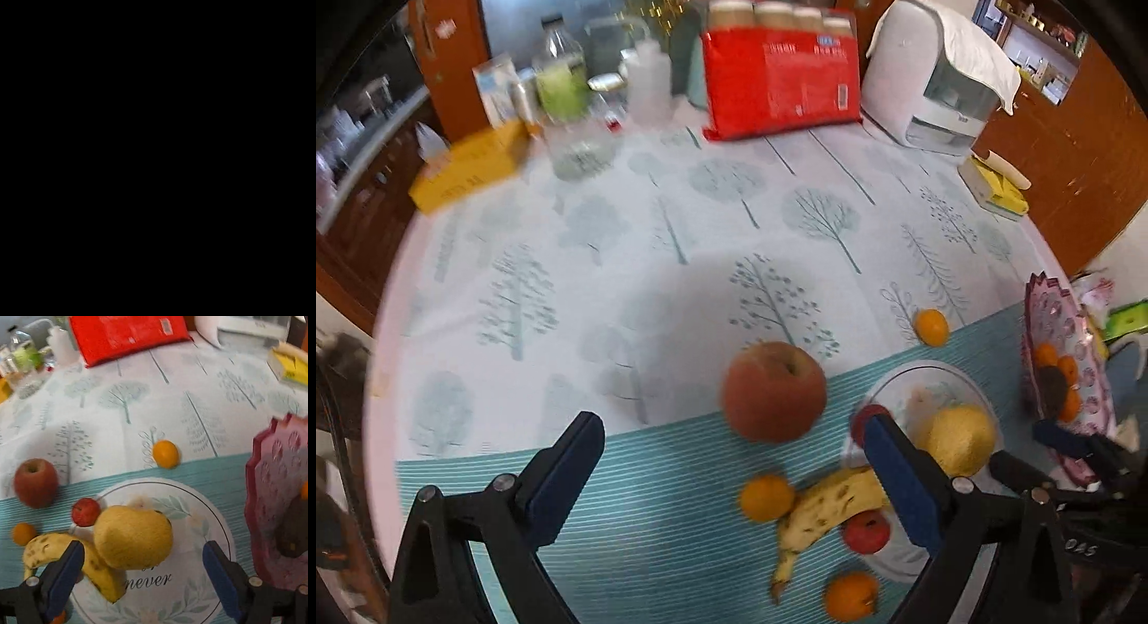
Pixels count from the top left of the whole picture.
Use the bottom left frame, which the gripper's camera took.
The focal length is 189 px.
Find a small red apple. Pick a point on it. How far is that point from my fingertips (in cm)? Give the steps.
Where the fingertips would meet: pixel (145, 544), depth ≈ 12.9 cm
Small red apple: pixel (86, 512), depth ≈ 20.3 cm
Ahead = object depth − fingertip depth = 20.3 − 12.9 = 7.4 cm
Right of the fingertips ≈ -6.5 cm
Down from the fingertips ≈ -1.5 cm
Distance = √(ahead² + right² + down²) = √(7.4² + (-6.5)² + (-1.5)²) = 10.0 cm
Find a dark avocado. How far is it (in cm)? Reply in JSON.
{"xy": [300, 530], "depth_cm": 13.4}
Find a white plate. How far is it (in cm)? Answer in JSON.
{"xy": [192, 595], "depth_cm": 17.5}
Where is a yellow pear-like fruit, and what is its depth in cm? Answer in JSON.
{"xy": [132, 536], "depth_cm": 14.8}
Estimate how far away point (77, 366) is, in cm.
39.7
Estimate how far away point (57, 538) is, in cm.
18.8
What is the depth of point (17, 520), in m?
0.238
